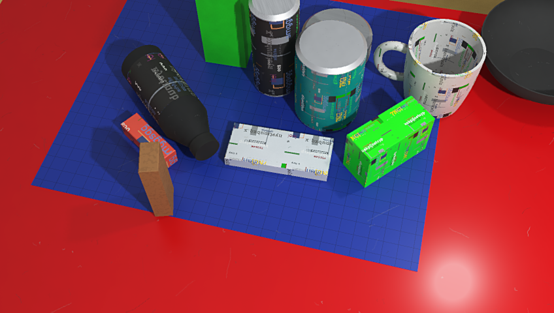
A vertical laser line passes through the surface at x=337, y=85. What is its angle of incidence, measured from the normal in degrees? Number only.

90

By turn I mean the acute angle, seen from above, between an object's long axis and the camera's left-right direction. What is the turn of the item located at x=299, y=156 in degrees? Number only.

11

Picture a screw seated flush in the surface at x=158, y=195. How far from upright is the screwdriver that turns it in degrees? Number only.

90

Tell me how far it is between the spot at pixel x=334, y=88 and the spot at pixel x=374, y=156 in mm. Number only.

82

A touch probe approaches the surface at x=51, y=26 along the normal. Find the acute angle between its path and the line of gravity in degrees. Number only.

0

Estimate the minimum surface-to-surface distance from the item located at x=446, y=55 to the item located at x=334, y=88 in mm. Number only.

27

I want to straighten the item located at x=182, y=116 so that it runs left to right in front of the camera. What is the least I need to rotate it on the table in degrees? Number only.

56

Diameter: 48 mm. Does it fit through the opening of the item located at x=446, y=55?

Yes.

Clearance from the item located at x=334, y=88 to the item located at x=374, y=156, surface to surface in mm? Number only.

35

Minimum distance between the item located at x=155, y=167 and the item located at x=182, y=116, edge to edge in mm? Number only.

33

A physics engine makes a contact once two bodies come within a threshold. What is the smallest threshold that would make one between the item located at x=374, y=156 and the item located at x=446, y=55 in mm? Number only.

19

